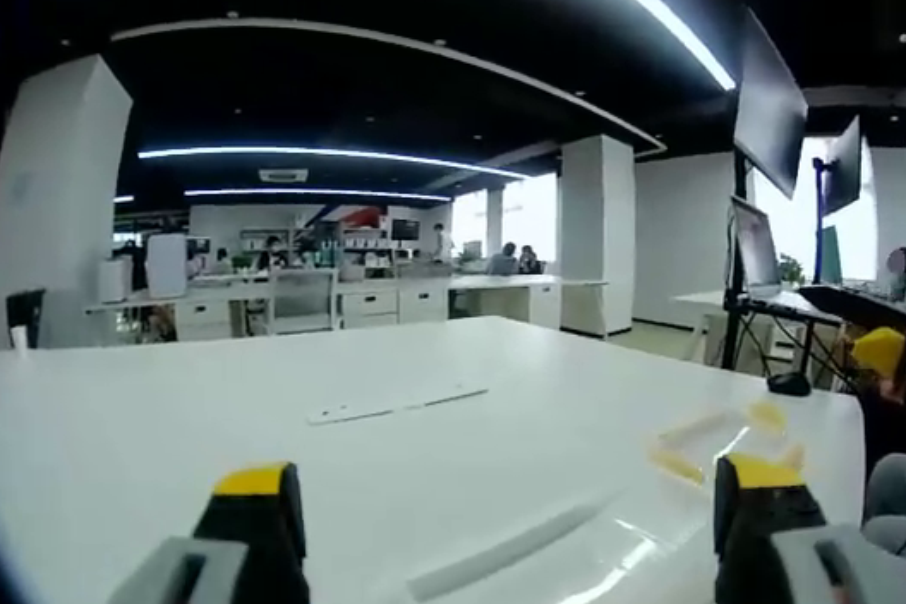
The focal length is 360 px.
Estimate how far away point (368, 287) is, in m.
2.474
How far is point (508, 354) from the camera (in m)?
0.825
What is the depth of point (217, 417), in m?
0.386
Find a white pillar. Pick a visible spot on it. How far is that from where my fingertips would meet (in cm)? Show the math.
Where the fingertips would meet: pixel (495, 438), depth ≈ 12.4 cm
White pillar: pixel (596, 170), depth ≈ 433.1 cm
Forward = object depth - fingertip depth = 433.1 - 12.4 = 420.7 cm
Right of the fingertips ≈ 120.0 cm
Down from the fingertips ≈ -169.5 cm
Distance = √(forward² + right² + down²) = √(420.7² + 120.0² + (-169.5)²) = 469.2 cm
